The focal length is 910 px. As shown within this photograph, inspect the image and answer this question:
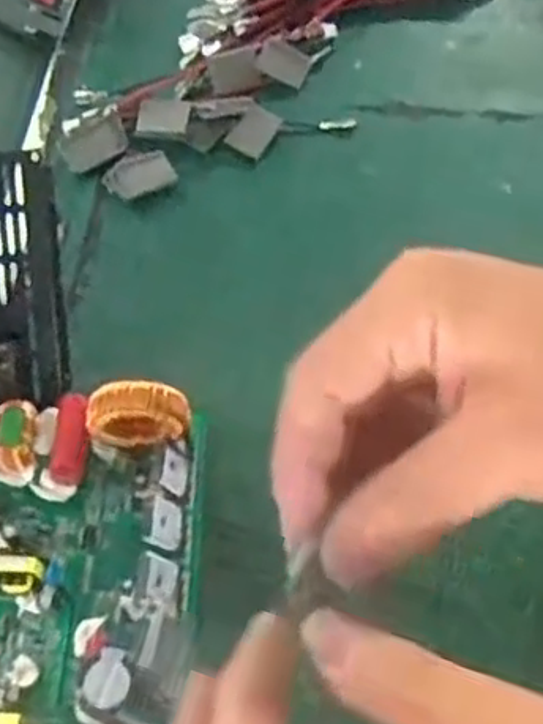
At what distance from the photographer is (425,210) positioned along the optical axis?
0.41 meters

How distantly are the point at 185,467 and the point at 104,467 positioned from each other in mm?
33

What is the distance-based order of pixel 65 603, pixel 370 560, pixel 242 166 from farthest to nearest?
pixel 242 166 > pixel 65 603 > pixel 370 560

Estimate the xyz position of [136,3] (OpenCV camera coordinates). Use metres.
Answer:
(-0.071, -0.190, 0.464)

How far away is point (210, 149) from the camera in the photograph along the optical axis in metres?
0.41

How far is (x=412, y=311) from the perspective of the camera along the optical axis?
245mm

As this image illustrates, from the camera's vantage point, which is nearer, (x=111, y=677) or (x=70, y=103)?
(x=111, y=677)

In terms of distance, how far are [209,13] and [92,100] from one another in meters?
0.08

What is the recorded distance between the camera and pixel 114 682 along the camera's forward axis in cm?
25.0

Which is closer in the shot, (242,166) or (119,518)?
(119,518)

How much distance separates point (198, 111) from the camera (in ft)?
1.35

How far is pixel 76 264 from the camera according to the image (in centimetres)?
38.7

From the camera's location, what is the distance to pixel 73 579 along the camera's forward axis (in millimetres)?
317

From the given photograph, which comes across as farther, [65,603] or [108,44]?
[108,44]

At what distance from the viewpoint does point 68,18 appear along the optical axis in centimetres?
44.7

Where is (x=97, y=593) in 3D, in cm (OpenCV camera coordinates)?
(-5.9, 7.8, 31.3)

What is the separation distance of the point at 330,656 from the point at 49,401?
16.1 cm

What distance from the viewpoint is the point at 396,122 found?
421 millimetres

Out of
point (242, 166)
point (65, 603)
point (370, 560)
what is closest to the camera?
point (370, 560)

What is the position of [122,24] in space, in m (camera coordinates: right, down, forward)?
(-0.078, -0.176, 0.456)

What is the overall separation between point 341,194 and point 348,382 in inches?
7.21

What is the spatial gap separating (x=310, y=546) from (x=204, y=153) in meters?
0.22

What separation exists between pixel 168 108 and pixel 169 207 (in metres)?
0.05
